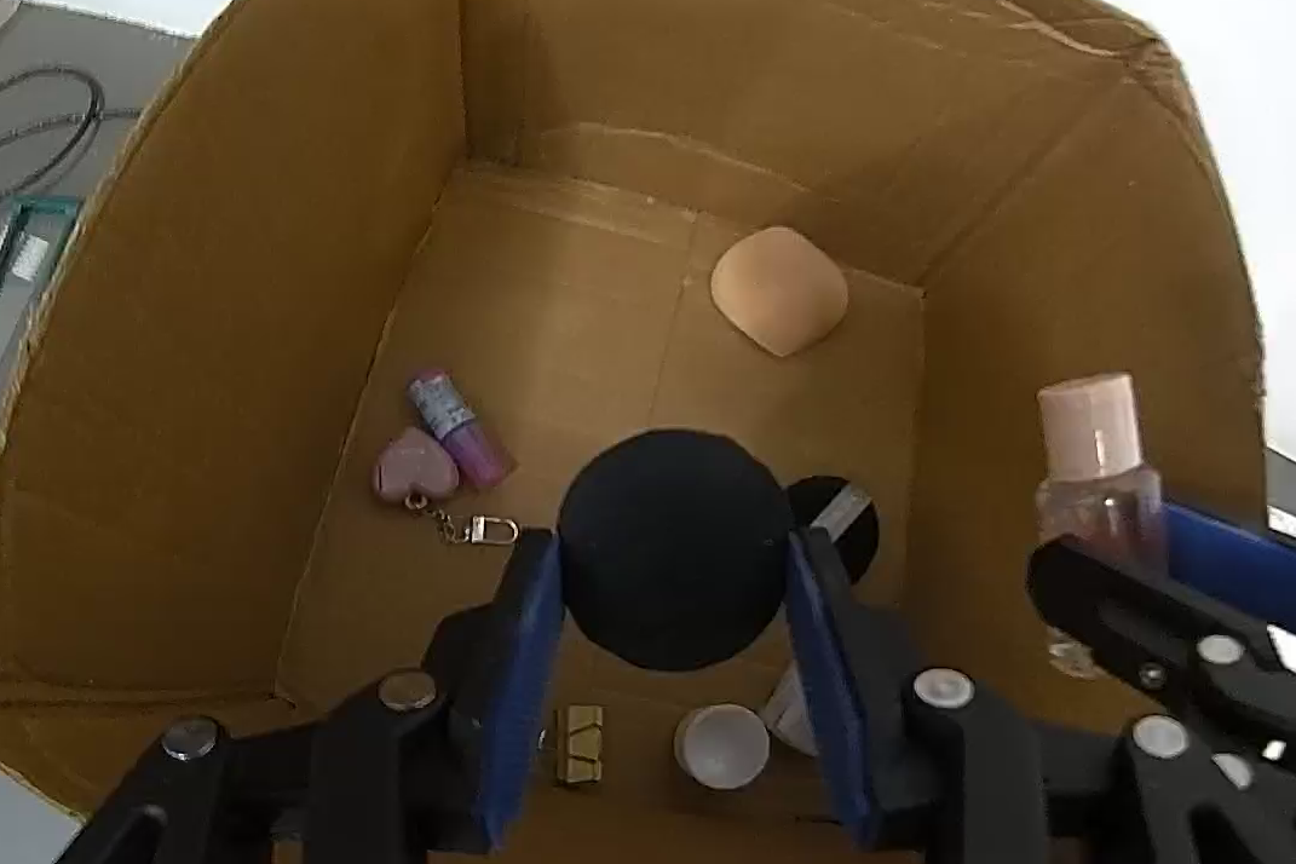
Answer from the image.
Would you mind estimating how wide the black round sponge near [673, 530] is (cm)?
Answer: 3.9 cm
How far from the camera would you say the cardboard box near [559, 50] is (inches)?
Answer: 11.9 in
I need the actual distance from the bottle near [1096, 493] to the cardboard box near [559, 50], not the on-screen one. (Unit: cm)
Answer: 27.4 cm
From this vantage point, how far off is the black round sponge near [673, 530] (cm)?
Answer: 12.4 cm
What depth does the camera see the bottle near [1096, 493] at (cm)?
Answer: 12.1 cm
